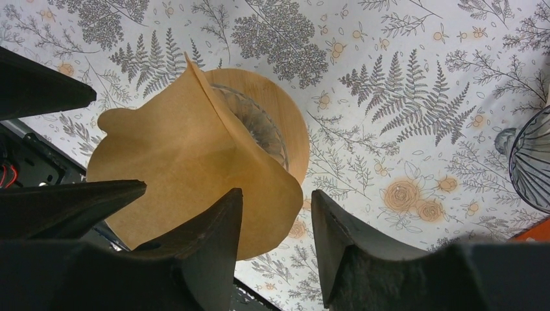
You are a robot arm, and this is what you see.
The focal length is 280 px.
**Question:** Do you know how far the fingertips are from the brown coffee filter @ [178, 145] in millimetres? Number only.
**Answer:** 62

